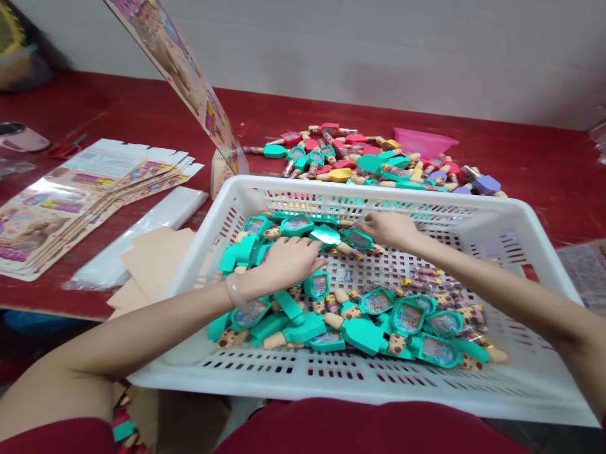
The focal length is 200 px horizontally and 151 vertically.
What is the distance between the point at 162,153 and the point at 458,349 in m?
1.00

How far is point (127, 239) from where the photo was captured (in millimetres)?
522

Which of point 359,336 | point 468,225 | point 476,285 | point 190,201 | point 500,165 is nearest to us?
point 476,285

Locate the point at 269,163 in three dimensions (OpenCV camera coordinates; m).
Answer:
(-0.110, -0.285, 0.694)

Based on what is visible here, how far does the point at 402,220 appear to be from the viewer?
1.073 feet

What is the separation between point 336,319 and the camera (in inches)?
14.78

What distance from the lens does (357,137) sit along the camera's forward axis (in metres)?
0.71

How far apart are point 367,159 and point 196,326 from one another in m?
0.55

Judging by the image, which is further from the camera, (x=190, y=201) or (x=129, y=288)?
(x=190, y=201)

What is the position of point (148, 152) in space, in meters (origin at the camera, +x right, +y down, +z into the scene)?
(-0.487, -0.311, 0.690)

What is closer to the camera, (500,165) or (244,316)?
(244,316)

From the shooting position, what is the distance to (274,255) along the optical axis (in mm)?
303

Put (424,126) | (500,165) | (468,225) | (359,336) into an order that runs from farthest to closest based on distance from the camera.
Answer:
(424,126) → (500,165) → (468,225) → (359,336)

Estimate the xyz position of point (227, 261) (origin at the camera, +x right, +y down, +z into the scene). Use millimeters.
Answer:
(-143, 88, 398)

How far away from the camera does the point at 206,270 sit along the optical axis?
1.175ft

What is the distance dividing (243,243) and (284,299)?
16.5cm

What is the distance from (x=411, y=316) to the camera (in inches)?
14.24

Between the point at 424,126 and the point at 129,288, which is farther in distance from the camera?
the point at 424,126

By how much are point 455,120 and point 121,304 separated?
130.1cm

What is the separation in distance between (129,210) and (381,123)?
39.38 inches

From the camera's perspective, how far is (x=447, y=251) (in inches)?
10.84

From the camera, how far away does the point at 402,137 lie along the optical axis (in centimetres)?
63.3

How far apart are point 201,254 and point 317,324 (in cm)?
27.3
